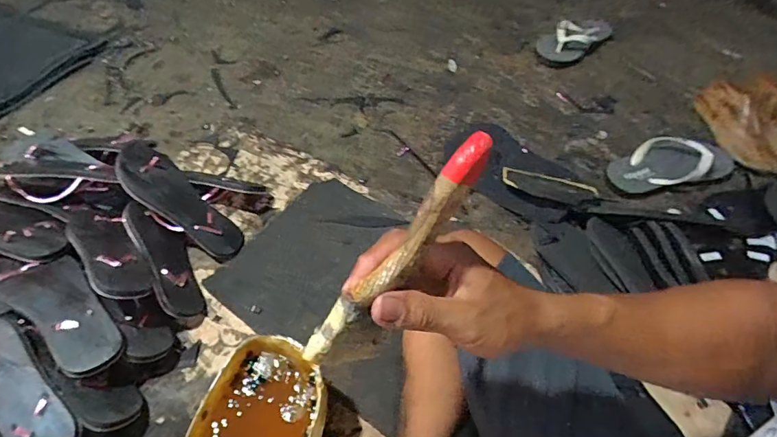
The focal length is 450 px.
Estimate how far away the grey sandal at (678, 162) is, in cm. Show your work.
Edge pixels: (607, 177), (728, 154)
True size ~ 23.2 cm
Size in the image = sqrt((728 - 607)**2 + (177 - 154)**2) = 123 px
Depth = focal length * true size / size in the image = 450 * 23.2 / 123 = 84.9 cm
